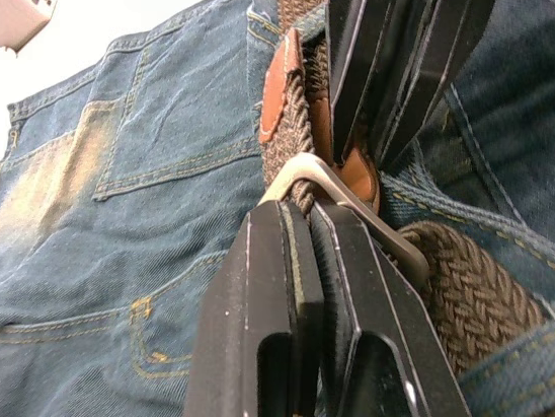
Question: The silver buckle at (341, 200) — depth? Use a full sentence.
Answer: The depth of the silver buckle at (341, 200) is 9.0 cm.

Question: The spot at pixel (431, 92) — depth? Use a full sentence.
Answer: The depth of the spot at pixel (431, 92) is 11.0 cm.

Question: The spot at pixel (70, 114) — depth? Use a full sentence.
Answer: The depth of the spot at pixel (70, 114) is 37.9 cm.

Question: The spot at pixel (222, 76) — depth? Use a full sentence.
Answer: The depth of the spot at pixel (222, 76) is 25.2 cm.

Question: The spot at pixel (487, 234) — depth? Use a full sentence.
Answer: The depth of the spot at pixel (487, 234) is 10.7 cm.

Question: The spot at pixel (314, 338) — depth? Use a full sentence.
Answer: The depth of the spot at pixel (314, 338) is 6.3 cm.

